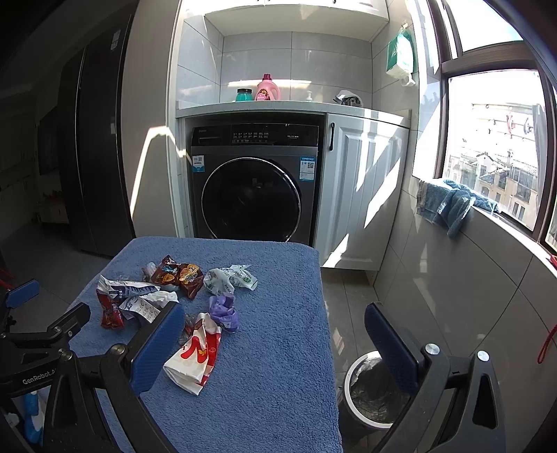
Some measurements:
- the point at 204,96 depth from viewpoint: 107.5 cm
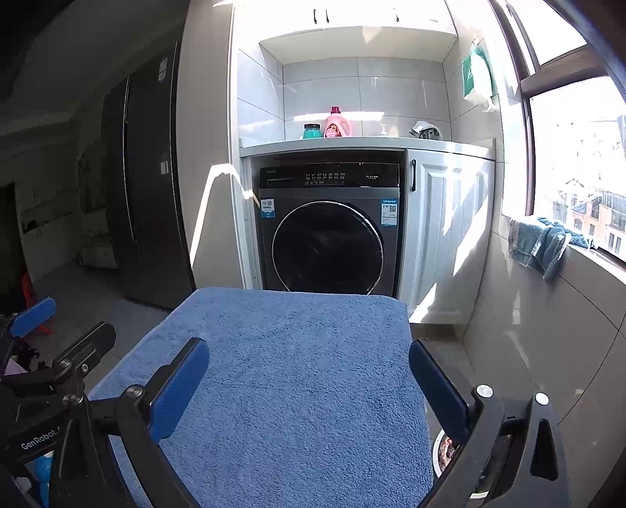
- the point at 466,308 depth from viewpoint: 97.8 cm
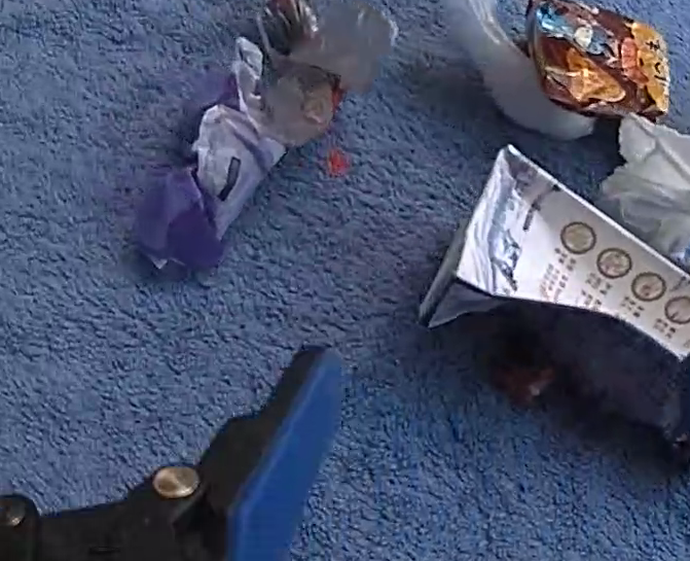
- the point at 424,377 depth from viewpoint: 20.0 cm
